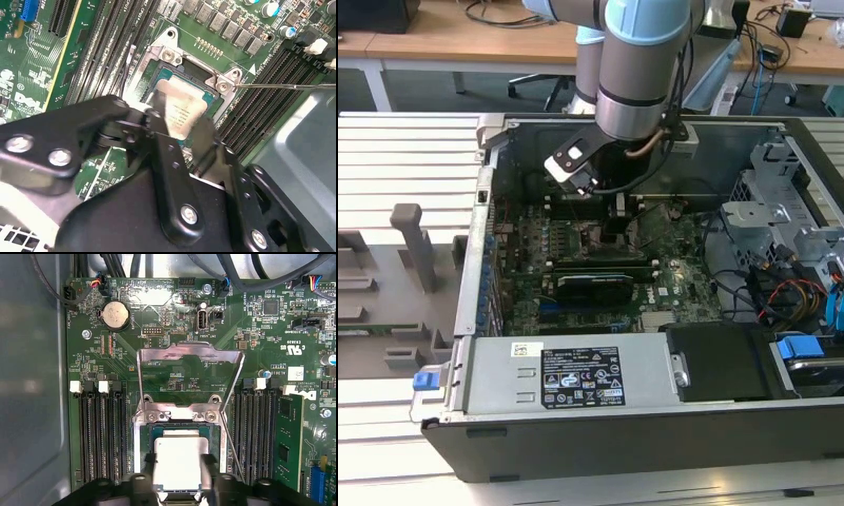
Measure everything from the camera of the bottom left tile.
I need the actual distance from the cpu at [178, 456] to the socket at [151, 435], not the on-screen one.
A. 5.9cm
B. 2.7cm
B
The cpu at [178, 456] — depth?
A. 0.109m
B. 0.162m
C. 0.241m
B
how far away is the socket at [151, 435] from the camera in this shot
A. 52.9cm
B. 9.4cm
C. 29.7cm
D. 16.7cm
D
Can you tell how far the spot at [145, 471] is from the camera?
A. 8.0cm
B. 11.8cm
B
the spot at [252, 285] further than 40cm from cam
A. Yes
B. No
B
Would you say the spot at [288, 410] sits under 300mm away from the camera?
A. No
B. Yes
B
